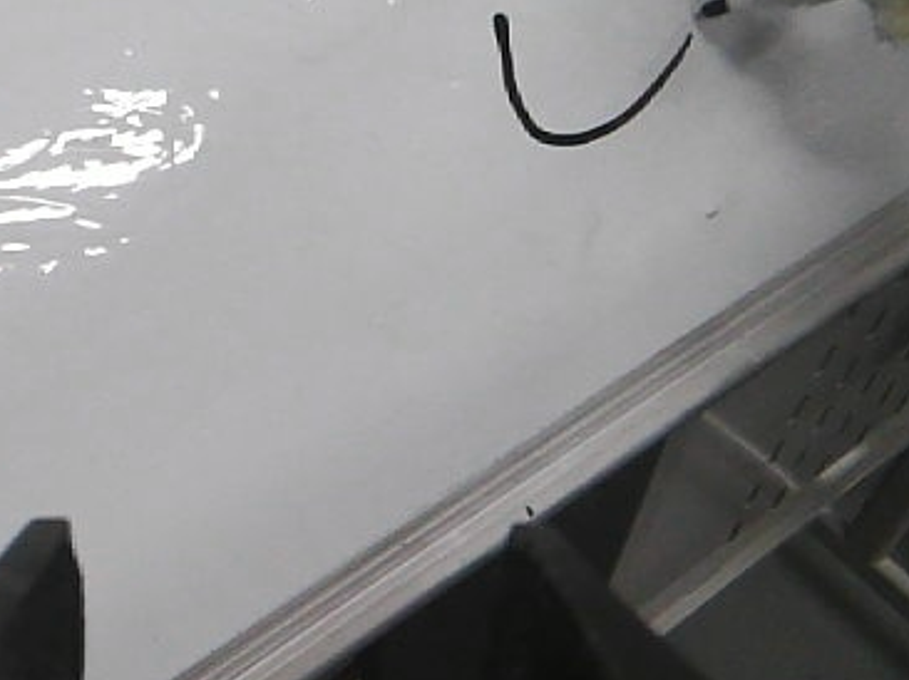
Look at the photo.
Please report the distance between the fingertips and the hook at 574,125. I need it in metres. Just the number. 0.223
